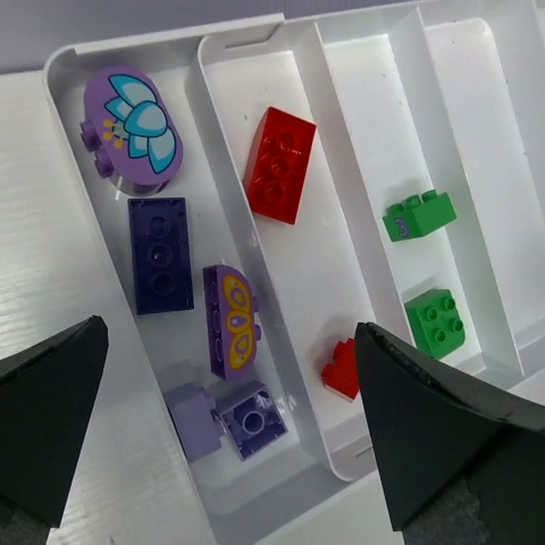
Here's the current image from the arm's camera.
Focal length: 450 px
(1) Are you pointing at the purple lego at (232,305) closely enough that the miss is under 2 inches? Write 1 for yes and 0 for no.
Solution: 0
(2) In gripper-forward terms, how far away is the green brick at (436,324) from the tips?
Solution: 3.3 inches.
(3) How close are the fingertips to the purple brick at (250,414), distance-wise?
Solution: 4.8 inches.
